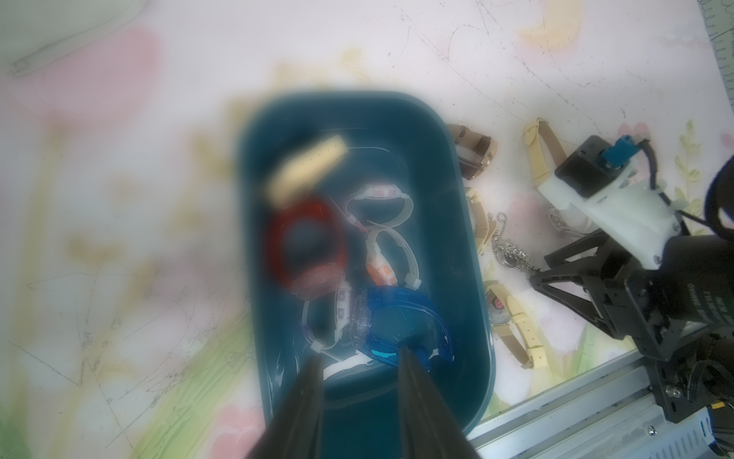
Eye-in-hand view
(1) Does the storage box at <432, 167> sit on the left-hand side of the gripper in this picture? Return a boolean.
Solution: False
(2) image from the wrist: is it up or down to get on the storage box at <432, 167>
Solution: up
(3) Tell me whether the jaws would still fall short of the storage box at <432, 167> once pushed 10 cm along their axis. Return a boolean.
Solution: True
